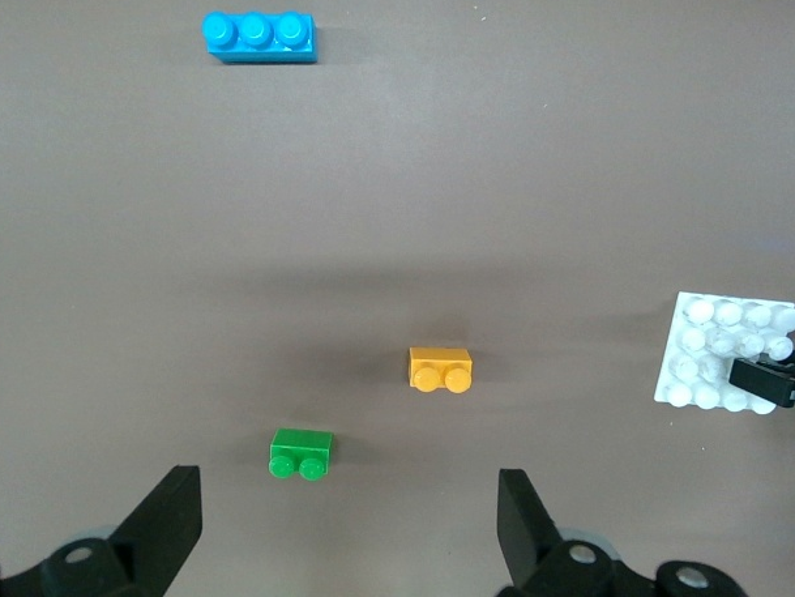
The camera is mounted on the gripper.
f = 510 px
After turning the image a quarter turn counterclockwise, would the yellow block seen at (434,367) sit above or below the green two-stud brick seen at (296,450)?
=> above
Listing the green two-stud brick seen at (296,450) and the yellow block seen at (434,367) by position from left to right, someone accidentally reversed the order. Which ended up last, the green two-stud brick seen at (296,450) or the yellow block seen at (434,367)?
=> the green two-stud brick
